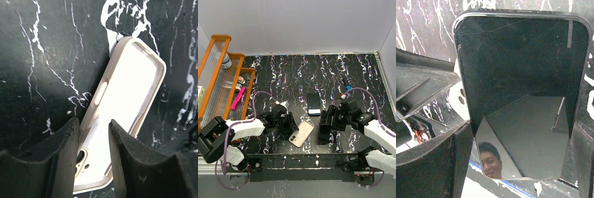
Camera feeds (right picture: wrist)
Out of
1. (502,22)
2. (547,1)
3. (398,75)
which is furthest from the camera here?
(398,75)

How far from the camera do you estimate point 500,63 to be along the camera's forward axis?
0.374ft

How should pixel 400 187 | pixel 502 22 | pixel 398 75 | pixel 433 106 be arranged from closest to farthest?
1. pixel 400 187
2. pixel 502 22
3. pixel 398 75
4. pixel 433 106

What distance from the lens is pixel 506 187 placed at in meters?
0.35

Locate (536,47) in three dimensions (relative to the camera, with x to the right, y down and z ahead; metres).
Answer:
(0.022, -0.027, 0.105)

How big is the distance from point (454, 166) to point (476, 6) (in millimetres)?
173

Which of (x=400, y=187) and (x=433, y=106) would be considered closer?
(x=400, y=187)

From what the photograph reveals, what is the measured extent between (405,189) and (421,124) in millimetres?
441

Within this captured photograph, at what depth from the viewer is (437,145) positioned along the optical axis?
0.10 m

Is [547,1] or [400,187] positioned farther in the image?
[547,1]

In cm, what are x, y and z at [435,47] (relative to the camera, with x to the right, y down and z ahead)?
(-8.6, -7.6, 31.8)

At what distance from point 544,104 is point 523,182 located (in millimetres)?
227

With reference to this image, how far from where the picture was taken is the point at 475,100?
131mm

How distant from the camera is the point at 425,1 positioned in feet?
0.93

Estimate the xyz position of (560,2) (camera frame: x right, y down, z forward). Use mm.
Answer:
(52, -78, 155)

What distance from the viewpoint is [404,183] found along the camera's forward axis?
73 millimetres

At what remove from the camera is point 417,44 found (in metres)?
0.35

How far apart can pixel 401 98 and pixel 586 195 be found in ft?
0.71

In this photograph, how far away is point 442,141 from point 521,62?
0.06 m

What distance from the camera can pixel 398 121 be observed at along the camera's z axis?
0.839 feet

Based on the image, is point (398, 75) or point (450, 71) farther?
point (450, 71)

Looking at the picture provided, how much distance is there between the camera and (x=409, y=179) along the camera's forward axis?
7.6 cm

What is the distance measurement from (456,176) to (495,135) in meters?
0.04
